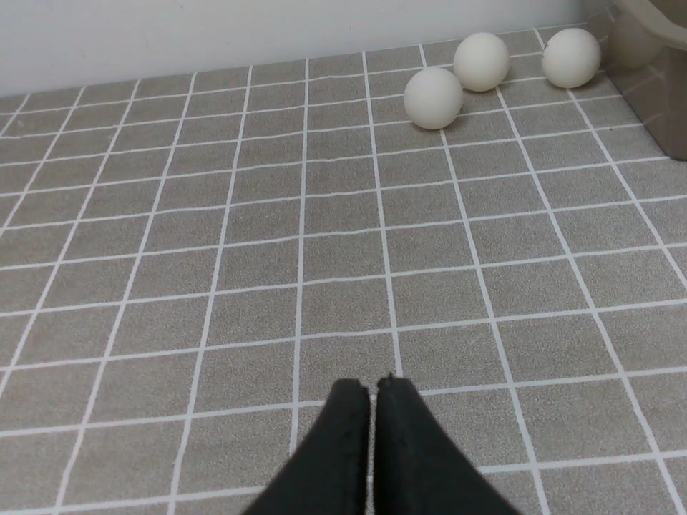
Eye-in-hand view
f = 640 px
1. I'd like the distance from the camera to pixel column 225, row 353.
about 314 millimeters
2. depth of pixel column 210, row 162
about 446 millimeters
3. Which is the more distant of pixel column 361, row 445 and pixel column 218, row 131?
pixel column 218, row 131
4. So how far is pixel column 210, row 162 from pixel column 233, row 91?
about 103 millimeters
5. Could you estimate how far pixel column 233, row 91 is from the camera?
about 523 millimeters
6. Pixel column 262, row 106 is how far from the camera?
about 497 millimeters
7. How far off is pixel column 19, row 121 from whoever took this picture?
about 522 millimeters
